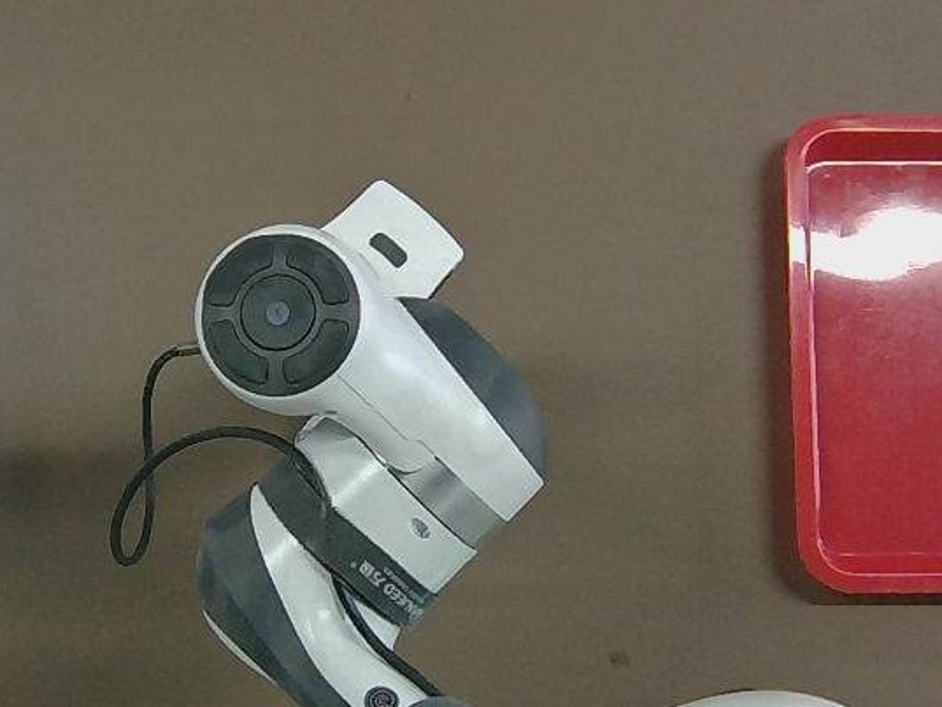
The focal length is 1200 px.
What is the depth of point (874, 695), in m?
0.832
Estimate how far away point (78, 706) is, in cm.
83.6
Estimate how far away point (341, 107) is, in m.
0.880
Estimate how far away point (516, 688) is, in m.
0.834
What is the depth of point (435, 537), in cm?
52.9
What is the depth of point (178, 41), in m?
0.886
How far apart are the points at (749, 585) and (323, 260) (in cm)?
48.5
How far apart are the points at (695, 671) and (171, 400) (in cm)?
41.4
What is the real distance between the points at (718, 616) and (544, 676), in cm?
12.9
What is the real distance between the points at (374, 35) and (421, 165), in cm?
10.4
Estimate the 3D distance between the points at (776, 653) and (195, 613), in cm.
40.6
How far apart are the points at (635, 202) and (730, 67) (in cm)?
12.4
